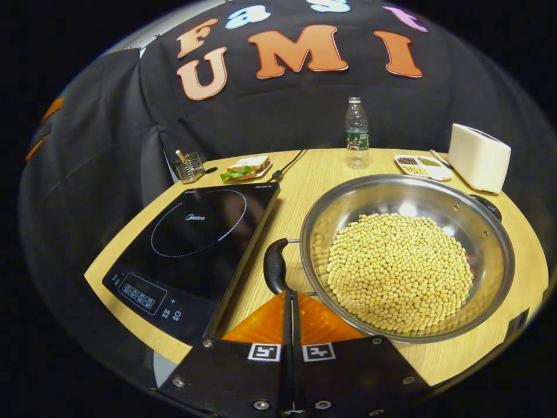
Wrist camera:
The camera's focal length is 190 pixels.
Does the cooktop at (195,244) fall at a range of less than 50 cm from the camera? Yes
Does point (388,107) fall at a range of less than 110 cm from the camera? Yes
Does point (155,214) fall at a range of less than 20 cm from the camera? No
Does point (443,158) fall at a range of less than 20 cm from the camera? No
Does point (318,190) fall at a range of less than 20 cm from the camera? No
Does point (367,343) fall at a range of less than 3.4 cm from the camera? No
